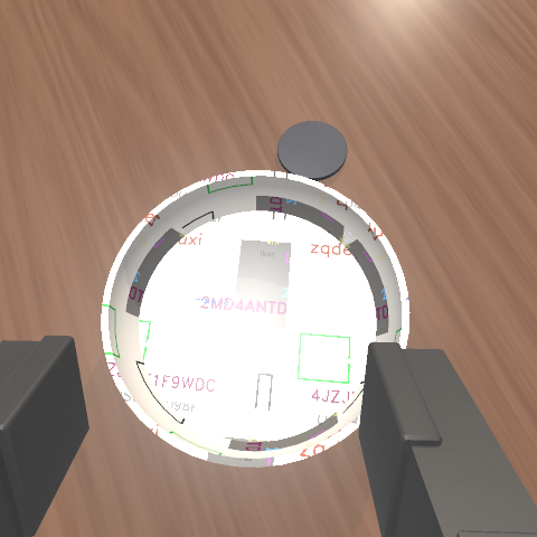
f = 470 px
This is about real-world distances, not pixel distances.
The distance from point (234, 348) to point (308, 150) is 0.08 meters.
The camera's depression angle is 68 deg.
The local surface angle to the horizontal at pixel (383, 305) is 68 deg.
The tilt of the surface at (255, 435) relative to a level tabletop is 2 deg.
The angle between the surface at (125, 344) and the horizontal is 71 deg.
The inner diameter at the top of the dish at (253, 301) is 0.08 meters.
